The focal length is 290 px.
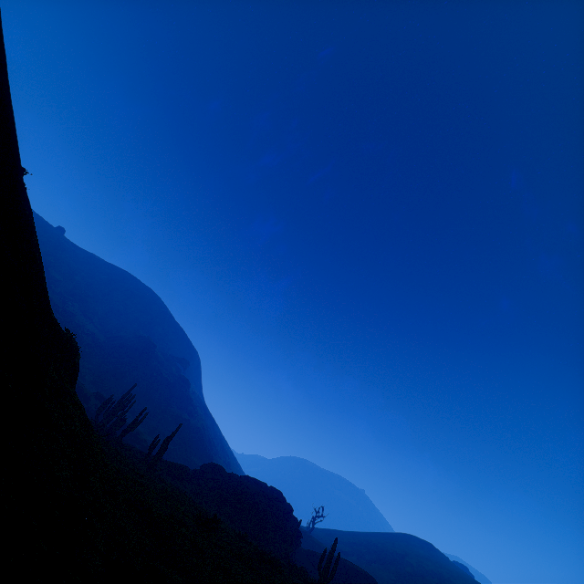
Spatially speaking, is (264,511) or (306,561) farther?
(306,561)

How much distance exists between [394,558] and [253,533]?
187ft

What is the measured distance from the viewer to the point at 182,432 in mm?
63125

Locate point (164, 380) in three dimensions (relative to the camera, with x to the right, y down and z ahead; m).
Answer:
(-32.72, 22.64, 75.06)

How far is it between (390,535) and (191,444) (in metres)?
60.6

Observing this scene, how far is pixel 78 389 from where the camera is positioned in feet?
143

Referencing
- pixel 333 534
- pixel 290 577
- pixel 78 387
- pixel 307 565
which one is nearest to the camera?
pixel 290 577

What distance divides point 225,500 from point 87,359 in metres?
49.8

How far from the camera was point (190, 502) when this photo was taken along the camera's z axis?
1762 cm

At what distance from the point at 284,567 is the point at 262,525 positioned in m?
12.1

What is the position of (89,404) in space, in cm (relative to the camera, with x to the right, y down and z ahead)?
(-3011, 1679, 4350)

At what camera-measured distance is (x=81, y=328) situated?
226 feet

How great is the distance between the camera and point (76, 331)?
216 ft

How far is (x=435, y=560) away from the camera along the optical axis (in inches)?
2781

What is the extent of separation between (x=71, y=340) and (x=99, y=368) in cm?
6395

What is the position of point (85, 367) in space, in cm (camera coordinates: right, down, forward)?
(-4227, 1540, 5972)

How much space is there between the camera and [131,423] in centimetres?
2753

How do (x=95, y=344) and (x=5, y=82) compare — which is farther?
(x=95, y=344)

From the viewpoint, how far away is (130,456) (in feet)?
71.5

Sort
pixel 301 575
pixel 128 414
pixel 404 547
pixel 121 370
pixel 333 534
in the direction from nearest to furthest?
1. pixel 301 575
2. pixel 128 414
3. pixel 121 370
4. pixel 404 547
5. pixel 333 534

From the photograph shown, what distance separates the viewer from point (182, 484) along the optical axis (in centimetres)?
2970

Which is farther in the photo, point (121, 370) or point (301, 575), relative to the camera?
point (121, 370)

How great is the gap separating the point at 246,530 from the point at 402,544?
227 feet
